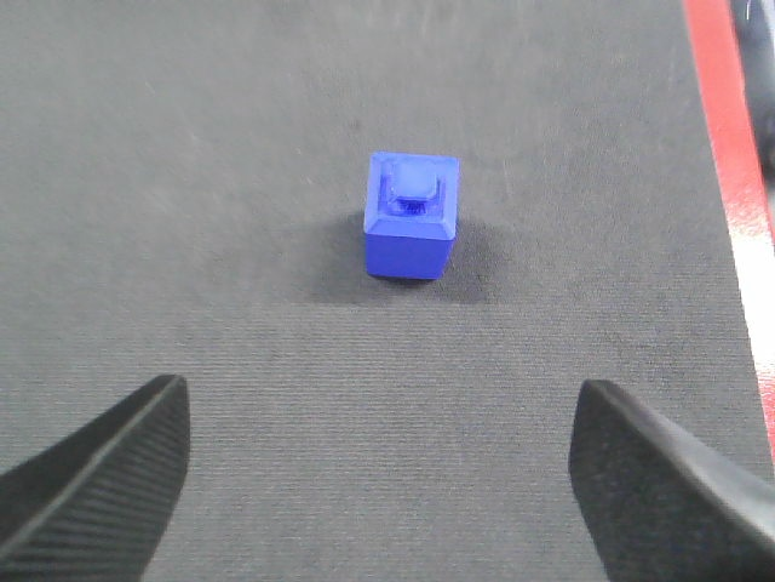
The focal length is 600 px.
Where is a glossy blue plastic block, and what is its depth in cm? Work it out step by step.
Pixel: (409, 221)
Opposite edges: (364, 213), (455, 219)
Span in the image = √((455 - 364)² + (219 - 213)²) = 91 px
Real span ≈ 4.5 cm
Depth = focal length × real span / span in the image = 600 × 4.5 / 91 = 29.7 cm
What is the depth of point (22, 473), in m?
0.08
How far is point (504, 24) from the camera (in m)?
0.42
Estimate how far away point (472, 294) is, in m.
0.36
